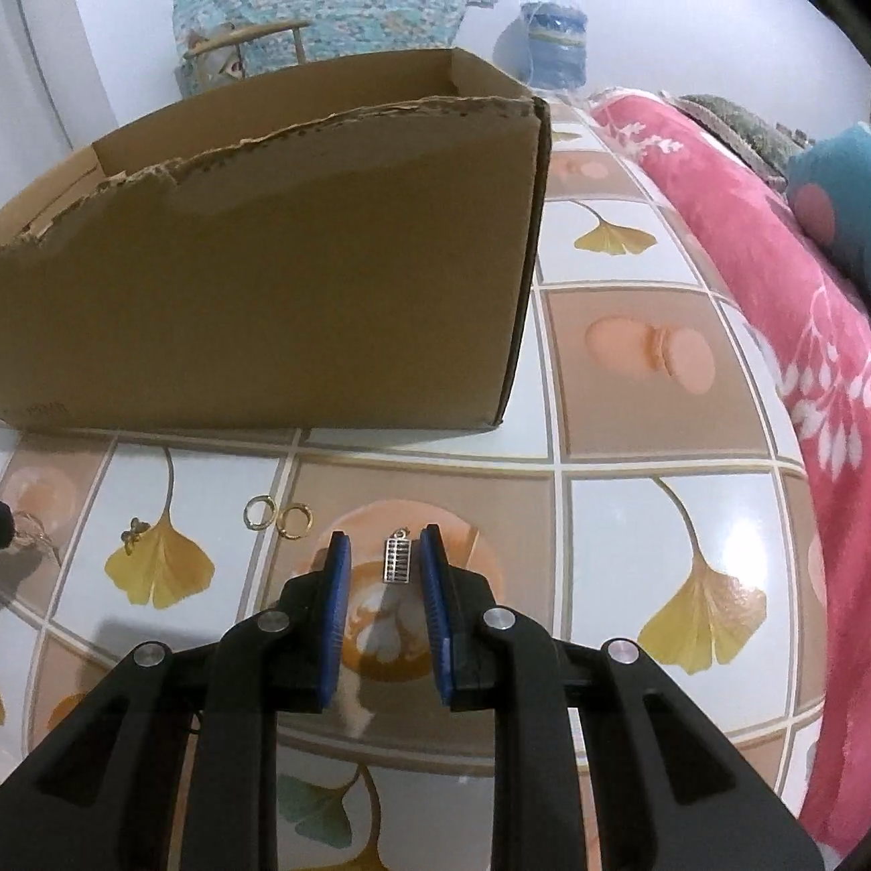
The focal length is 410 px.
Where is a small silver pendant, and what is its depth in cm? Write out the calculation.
Position in the image: (396, 560)
Endpoints: (395, 583), (399, 529)
Span in pixels = sqrt((399 - 395)**2 + (583 - 529)**2) = 54 px
Physical span ~ 1.8 cm
Distance = focal length * physical span / span in pixels = 410 * 1.8 / 54 = 13.7 cm
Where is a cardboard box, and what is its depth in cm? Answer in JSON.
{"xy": [279, 289], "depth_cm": 9.9}
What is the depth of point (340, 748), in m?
0.098
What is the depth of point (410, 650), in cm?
11.3
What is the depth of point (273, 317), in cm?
10.8
